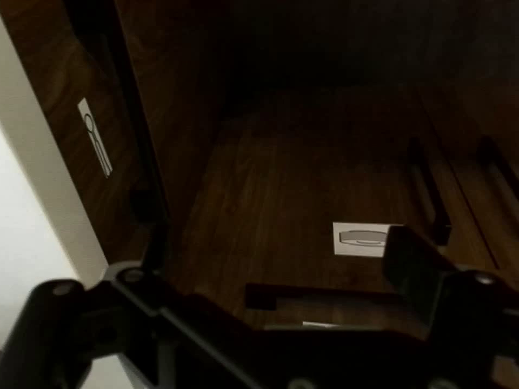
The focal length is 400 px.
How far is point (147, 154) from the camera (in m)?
0.356
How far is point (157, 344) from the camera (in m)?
0.098
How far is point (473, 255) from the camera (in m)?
0.495
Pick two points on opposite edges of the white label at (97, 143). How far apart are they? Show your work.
Real span ≈ 6.9 cm
Opposite edges: (81, 101), (109, 175)
Apparent span = sqrt((109 - 81)^2 + (175 - 101)^2) = 79 px
